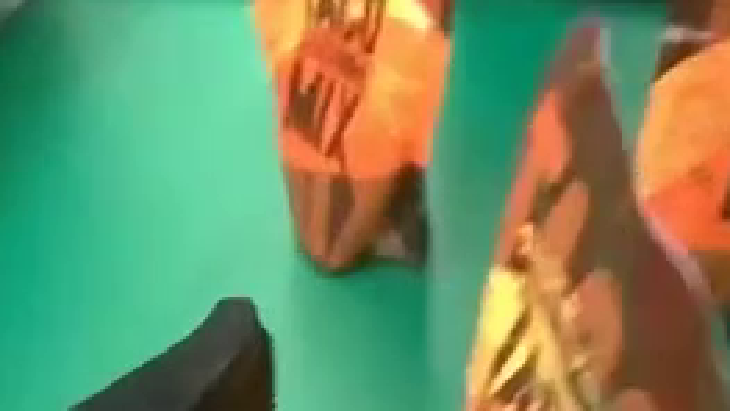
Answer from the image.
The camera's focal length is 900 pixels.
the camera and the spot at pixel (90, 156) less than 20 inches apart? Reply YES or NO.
YES.
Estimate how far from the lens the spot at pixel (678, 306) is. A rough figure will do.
4 inches.
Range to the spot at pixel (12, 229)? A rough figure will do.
12 inches.
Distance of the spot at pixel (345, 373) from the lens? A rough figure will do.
9 inches.
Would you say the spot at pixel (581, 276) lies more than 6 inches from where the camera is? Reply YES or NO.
NO.
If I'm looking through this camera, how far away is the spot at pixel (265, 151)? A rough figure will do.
12 inches.
